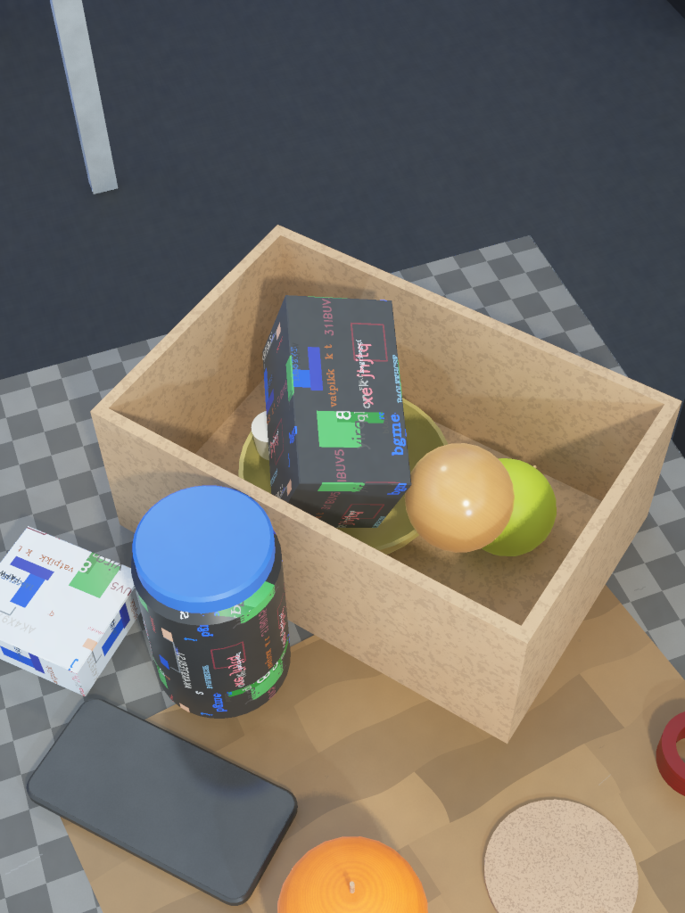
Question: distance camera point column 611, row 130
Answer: Point column 611, row 130 lies at roughly 213.7 centimeters from the camera.

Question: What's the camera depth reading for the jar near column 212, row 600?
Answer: The jar near column 212, row 600 is at a depth of 67.4 centimeters.

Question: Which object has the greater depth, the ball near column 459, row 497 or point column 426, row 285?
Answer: Of the ball near column 459, row 497 and point column 426, row 285, the one farther from the camera is point column 426, row 285.

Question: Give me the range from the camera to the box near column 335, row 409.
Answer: The box near column 335, row 409 lies at roughly 76.6 centimeters from the camera.

